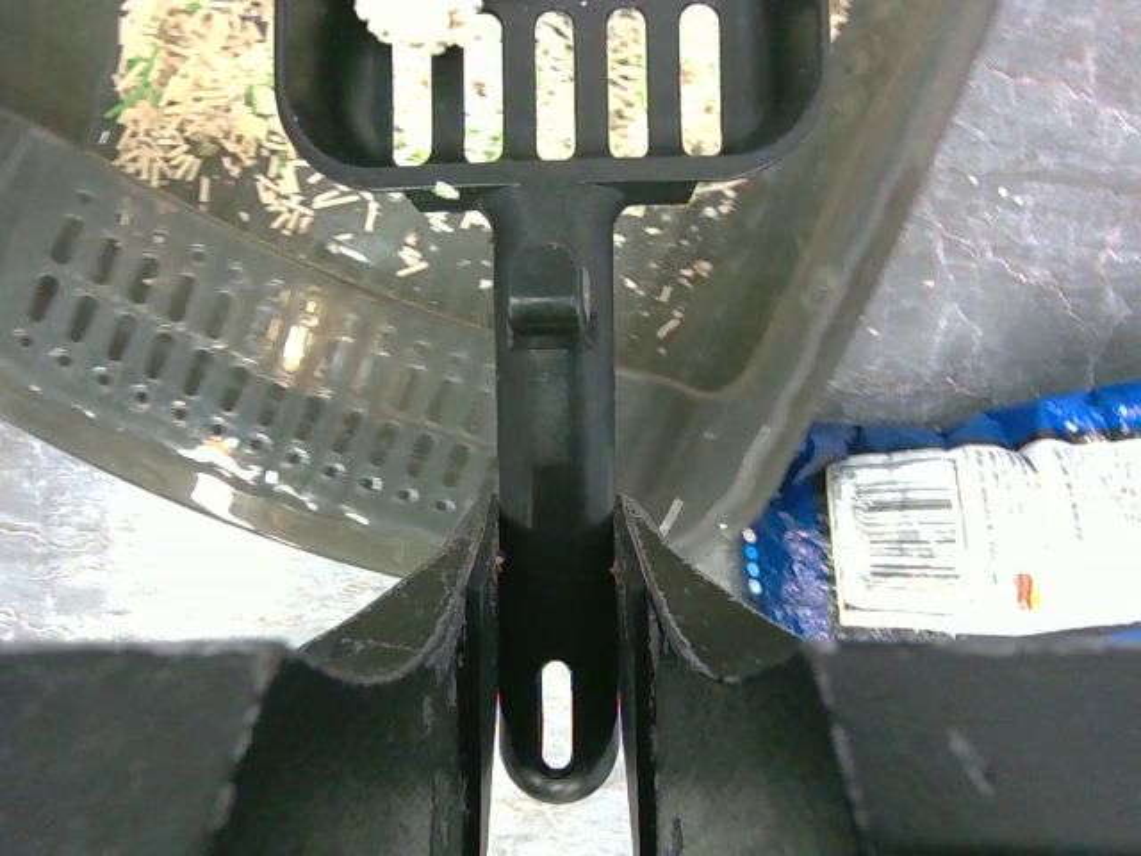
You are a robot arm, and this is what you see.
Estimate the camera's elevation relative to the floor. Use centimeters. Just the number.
25.7

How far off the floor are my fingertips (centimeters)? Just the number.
11.3

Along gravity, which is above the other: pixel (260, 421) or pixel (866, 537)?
pixel (260, 421)

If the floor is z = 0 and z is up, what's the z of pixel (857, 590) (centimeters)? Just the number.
4.4

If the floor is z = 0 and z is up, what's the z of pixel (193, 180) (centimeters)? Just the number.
0.0

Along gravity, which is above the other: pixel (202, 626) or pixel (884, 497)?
pixel (884, 497)

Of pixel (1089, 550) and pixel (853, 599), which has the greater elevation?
pixel (1089, 550)

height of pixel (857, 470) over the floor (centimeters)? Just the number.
3.8

